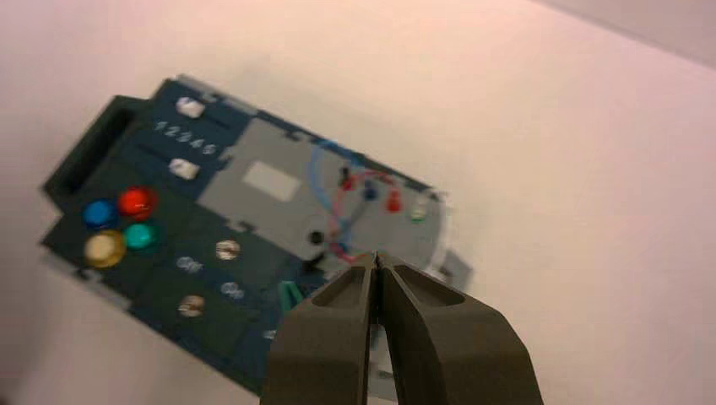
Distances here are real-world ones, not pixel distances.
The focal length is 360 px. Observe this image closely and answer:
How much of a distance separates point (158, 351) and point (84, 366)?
7.8 centimetres

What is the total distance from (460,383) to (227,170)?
1.016ft

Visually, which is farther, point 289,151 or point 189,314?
point 289,151

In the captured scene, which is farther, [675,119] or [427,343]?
[675,119]

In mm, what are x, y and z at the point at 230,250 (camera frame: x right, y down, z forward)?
(-110, 44, 314)

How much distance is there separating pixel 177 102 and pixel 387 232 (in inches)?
9.79

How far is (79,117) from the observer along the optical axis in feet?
1.523

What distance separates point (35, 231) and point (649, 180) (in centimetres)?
71.3

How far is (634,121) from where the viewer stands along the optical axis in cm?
42.7

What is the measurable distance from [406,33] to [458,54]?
0.075 m

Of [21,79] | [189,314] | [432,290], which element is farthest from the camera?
[21,79]

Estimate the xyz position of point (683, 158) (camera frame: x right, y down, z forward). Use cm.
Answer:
(37.6, -4.9, 40.9)

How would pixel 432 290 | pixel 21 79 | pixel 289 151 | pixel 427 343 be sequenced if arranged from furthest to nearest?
1. pixel 21 79
2. pixel 289 151
3. pixel 432 290
4. pixel 427 343

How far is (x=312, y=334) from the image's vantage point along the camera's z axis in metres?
0.076

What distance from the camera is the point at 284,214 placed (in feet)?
1.057

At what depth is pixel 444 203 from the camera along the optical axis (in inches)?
12.46

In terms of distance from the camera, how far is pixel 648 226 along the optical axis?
38.8 centimetres

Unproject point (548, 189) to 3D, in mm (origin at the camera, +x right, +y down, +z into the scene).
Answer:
(218, -12, 406)

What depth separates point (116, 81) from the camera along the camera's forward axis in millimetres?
479

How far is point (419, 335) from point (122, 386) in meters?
0.411

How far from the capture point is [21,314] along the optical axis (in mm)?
390

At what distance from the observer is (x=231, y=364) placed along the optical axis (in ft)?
0.939

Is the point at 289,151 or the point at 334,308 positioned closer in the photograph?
the point at 334,308
